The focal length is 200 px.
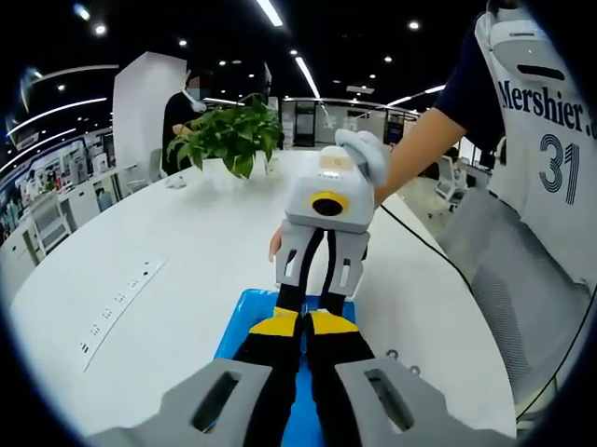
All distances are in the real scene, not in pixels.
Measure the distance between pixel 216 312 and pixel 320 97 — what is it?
22.156 feet

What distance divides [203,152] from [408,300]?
2.117ft

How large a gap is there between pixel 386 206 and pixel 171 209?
681 mm

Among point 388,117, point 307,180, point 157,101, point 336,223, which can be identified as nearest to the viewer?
point 307,180

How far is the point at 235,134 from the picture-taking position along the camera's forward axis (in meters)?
0.51

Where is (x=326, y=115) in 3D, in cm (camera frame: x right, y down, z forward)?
(78.4, -353.9, 559.5)

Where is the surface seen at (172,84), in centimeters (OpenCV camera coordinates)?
(-216.3, -234.1, 208.4)

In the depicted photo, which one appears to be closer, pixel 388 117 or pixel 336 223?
pixel 336 223

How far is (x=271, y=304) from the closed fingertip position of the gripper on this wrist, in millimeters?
108

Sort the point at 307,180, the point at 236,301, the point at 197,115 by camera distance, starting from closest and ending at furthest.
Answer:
the point at 307,180
the point at 236,301
the point at 197,115

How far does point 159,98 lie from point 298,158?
271.1 centimetres

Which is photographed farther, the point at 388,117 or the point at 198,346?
the point at 388,117

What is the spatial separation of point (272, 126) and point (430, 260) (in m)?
0.60

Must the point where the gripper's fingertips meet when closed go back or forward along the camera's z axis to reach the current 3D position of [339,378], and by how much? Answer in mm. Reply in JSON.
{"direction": "back", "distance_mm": 68}

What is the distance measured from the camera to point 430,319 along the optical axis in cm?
21.3

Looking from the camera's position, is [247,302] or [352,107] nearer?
[247,302]

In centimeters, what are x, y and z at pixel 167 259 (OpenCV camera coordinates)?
(-26.3, 6.7, 31.4)

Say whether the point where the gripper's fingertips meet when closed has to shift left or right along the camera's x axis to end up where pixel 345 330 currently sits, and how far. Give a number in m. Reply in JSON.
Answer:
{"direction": "right", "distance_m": 0.018}

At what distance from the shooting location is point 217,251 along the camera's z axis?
349 millimetres

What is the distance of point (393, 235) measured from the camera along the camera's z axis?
0.42m

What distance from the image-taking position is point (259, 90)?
1527 millimetres

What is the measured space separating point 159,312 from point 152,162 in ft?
7.49

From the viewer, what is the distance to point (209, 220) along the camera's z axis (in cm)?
46.5

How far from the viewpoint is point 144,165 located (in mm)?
1659

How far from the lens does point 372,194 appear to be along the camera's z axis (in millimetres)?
151

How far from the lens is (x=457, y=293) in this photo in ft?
0.81

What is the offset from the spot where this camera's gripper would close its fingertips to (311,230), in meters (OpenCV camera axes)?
(0.005, -0.053, 0.073)
